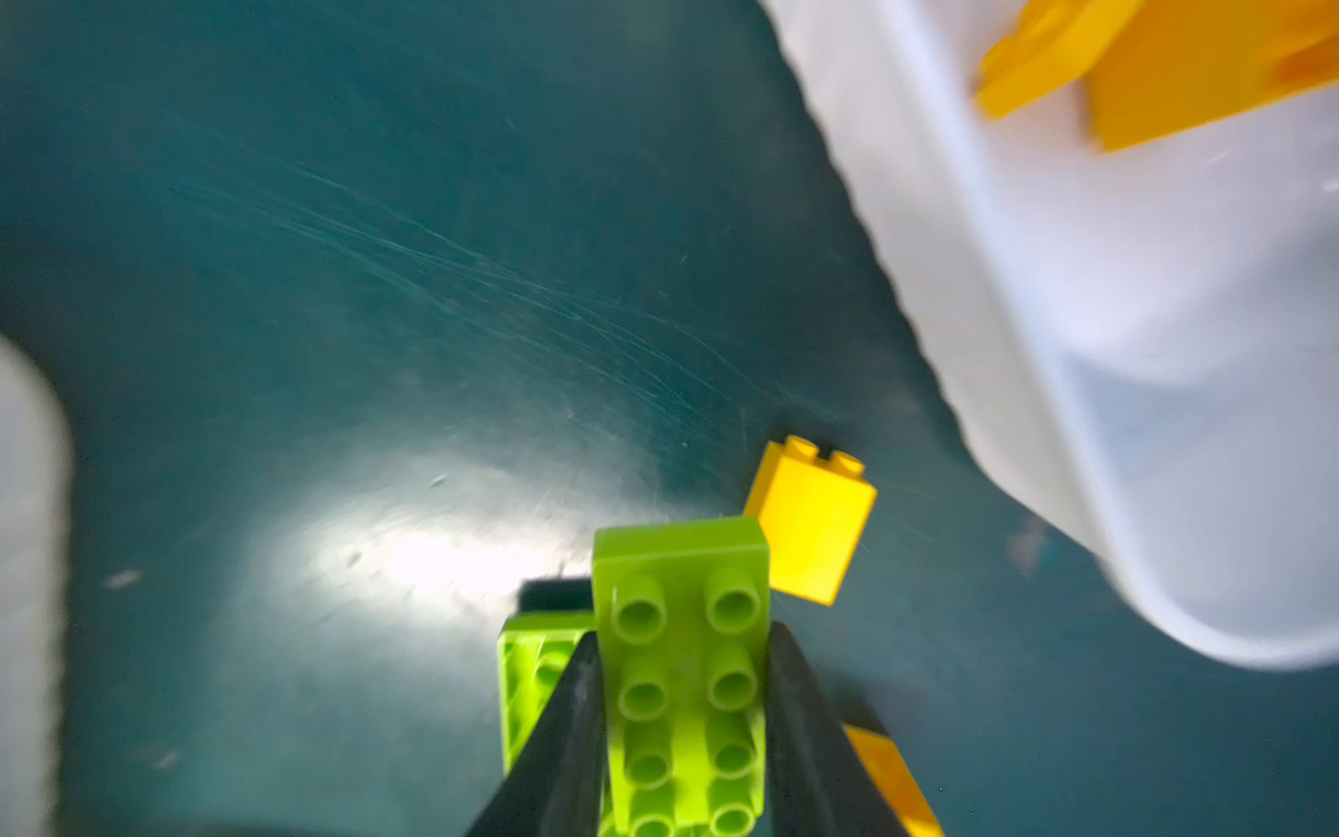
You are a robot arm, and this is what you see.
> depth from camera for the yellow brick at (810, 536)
around 14.7 cm
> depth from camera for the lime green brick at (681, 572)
around 8.1 cm
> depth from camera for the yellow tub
around 15.4 cm
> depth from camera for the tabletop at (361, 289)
around 13.9 cm
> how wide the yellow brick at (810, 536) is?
around 3.6 cm
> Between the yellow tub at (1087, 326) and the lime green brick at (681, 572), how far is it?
around 16.1 cm
